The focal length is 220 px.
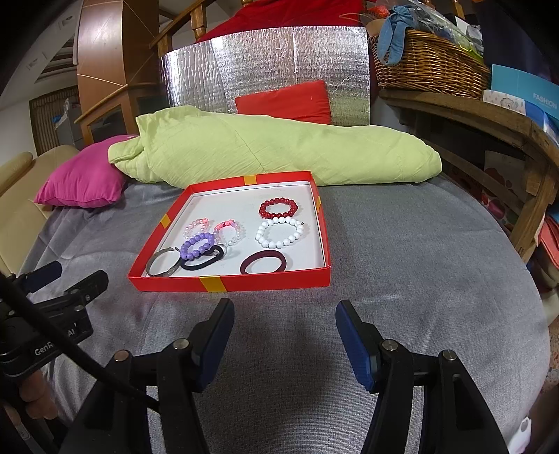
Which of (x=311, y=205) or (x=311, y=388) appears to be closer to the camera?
(x=311, y=388)

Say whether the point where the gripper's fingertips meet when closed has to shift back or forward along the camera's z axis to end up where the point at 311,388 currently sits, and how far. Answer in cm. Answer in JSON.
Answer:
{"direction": "forward", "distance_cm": 2.1}

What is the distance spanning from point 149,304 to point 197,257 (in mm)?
96

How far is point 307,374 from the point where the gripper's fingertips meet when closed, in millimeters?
83

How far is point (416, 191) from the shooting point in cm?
39.4

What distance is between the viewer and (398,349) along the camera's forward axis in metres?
0.070

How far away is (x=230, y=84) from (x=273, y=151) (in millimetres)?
704

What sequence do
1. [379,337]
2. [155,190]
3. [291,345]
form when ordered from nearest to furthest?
[379,337], [291,345], [155,190]

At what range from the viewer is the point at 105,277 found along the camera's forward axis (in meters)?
0.140

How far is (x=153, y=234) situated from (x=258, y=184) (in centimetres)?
22.9

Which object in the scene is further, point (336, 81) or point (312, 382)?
point (336, 81)

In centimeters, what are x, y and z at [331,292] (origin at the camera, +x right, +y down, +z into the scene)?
(5.2, 5.1, 22.5)

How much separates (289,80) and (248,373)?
41.32 inches

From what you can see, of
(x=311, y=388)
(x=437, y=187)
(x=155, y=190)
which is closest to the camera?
(x=311, y=388)

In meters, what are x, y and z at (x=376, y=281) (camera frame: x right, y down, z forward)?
(0.108, 0.041, 0.229)

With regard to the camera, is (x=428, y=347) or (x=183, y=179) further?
(x=183, y=179)

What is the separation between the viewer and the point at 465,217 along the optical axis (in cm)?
31.1

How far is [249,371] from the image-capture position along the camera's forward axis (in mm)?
167

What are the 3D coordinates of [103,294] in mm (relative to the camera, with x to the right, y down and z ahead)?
(-286, 77, 246)

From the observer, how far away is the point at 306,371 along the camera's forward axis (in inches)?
6.40

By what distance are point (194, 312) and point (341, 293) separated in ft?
0.543

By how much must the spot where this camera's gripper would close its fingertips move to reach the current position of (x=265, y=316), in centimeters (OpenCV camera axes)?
(-2.0, 3.5, 8.1)

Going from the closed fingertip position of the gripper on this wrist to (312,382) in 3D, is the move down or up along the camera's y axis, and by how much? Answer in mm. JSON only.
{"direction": "down", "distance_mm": 79}

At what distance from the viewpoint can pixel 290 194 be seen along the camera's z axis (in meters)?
0.396

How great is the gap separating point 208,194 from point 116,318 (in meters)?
0.315

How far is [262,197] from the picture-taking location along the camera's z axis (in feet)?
1.298

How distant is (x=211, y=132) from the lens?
0.407 meters
